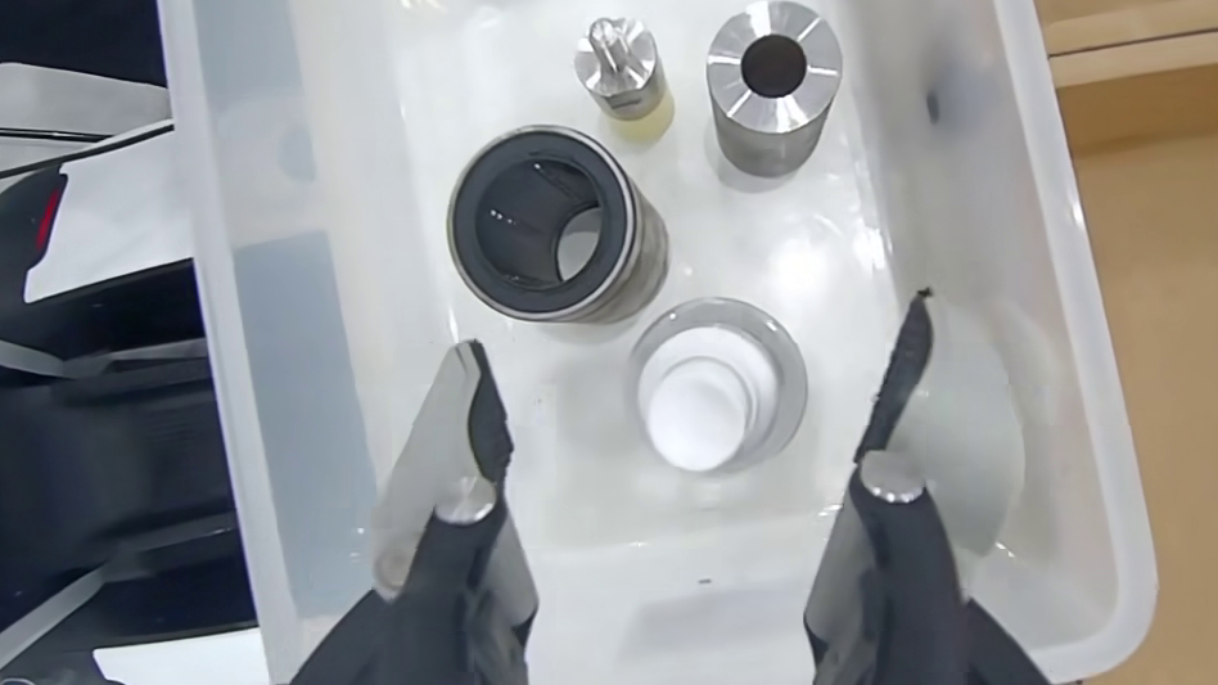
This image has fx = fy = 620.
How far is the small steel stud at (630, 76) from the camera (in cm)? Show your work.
Actual span ≈ 3.1 cm
Edges: (591, 25), (654, 107)
Apparent span = √((654 − 591)² + (107 − 25)²) = 103 px
Distance = focal length × actual span / apparent span = 620 × 3.1 / 103 = 18.7 cm
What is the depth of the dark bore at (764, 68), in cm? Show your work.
Actual span ≈ 1.9 cm
Edges: (741, 74), (806, 58)
Apparent span = √((806 − 741)² + (74 − 58)²) = 67 px
Distance = focal length × actual span / apparent span = 620 × 1.9 / 67 = 17.6 cm
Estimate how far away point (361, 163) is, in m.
0.238
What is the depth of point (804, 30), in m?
0.170
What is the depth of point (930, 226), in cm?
19.2
